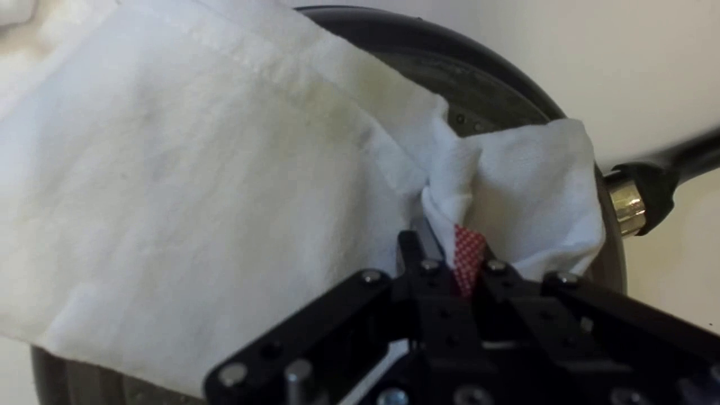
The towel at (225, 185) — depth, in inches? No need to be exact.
7 in
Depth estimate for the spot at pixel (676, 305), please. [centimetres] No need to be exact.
31 cm
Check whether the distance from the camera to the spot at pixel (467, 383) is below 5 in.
yes
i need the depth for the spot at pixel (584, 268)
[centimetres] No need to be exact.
17 cm
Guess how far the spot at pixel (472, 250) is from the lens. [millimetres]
138 mm
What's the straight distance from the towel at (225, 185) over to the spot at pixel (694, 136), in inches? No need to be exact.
14 in
